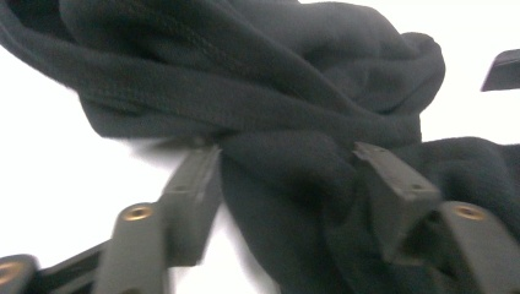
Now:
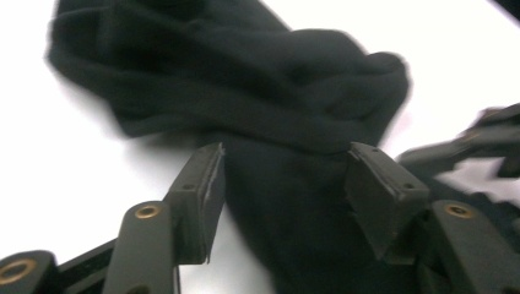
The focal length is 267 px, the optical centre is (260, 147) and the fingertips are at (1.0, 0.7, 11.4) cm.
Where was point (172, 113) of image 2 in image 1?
[163, 109]
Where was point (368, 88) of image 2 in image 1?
[397, 75]
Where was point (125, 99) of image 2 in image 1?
[104, 91]
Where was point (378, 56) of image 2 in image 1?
[407, 36]
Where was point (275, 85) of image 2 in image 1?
[290, 69]
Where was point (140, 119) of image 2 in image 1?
[126, 116]
